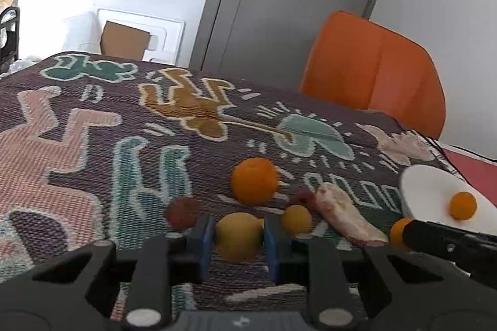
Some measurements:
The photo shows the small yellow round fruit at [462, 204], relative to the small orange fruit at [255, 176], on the right.
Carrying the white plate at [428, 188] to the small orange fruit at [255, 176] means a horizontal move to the left in the frame.
